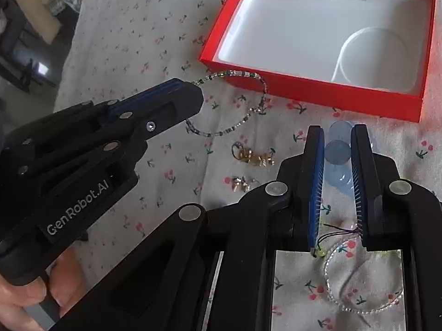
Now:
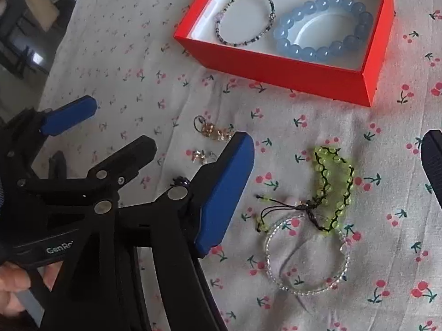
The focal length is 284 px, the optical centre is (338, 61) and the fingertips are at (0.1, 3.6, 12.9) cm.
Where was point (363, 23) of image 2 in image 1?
[414, 39]
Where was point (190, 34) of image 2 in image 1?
[217, 55]
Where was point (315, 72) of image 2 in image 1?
[363, 90]
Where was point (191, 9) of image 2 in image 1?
[214, 25]
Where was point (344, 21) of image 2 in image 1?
[389, 36]
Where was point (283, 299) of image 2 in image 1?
[346, 320]
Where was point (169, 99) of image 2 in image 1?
[198, 123]
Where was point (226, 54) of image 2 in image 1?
[261, 74]
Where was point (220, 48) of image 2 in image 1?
[254, 69]
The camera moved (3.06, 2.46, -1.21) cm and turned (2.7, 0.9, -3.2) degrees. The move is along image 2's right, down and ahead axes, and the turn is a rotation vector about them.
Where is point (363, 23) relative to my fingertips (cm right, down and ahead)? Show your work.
Same point in image 1: (414, 39)
Lens distortion: small
Without the rotation = (414, 39) rotated by (-2.7, -0.9, 3.2) degrees = (410, 57)
Shift in x = 410 - 363 = 47 px
Pixels from centre = 410 - 338 = 72 px
Depth = (focal length × move right - pixels from centre × move ahead) / shift = (284 × 3.06 - 72 × (-1.21)) / 47 = (869.04 - (-87.12)) / 47 = 956.16 / 47 = 20.3 cm
Right of the camera = (x - centre x) × depth / focal length = (363 - 338) × 20.3 / 284 = 1.8 cm
Down from the camera = (y - centre y) × depth / focal length = (23 - 61) × 20.3 / 284 = -2.7 cm
Offset = (right, down, depth) - fingertips = (1.8, -2.7, 20.3) - (0.1, 3.6, 12.9) = (1.7, -6.3, 7.4) cm
Would closing now pinch that exact spot? no
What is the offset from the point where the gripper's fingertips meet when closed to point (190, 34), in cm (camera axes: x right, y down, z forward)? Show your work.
Same point in image 1: (217, 55)
Lens distortion: too large to triangulate
Depth ≈ 23.9 cm
Right of the camera ≈ -13.9 cm
Down from the camera ≈ -2.5 cm
Offset = (right, down, depth) - fingertips = (-13.9, -2.5, 23.9) - (0.1, 3.6, 12.9) = (-14.0, -6.1, 11.0) cm
Would closing now pinch that exact spot? no
